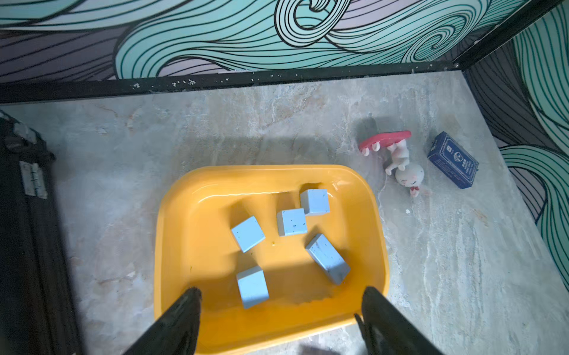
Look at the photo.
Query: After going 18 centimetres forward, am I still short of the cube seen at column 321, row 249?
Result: No.
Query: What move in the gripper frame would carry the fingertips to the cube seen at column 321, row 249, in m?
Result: Right 0.054 metres, down 0.110 metres and forward 0.137 metres.
